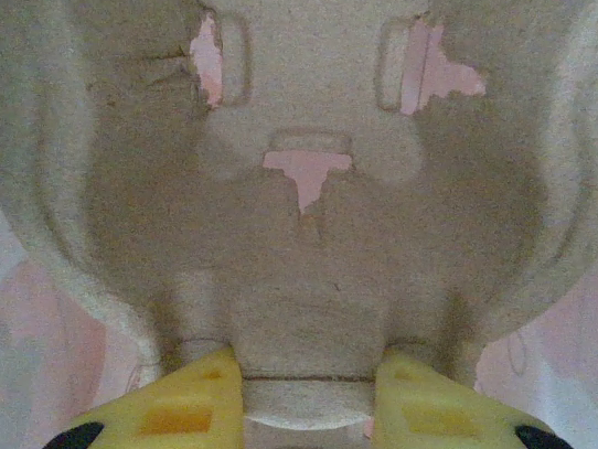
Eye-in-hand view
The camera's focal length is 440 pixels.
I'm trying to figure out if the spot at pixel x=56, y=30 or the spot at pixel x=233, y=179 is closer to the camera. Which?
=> That's the spot at pixel x=56, y=30.
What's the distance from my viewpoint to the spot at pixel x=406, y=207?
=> About 96 mm from the camera.
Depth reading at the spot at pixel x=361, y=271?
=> Depth: 85 mm.
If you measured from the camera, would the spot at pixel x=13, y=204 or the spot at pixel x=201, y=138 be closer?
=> Going with the spot at pixel x=13, y=204.
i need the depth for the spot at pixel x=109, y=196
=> 78 mm or so.
